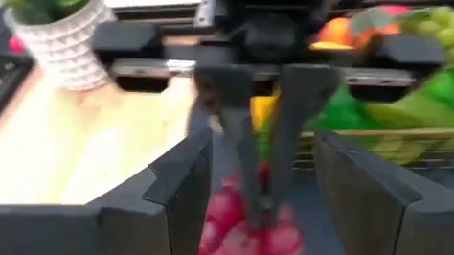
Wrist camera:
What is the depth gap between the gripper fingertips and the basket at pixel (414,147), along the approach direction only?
15.8cm.
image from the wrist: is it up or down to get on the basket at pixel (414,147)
Down.
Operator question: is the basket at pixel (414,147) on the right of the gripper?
Yes.
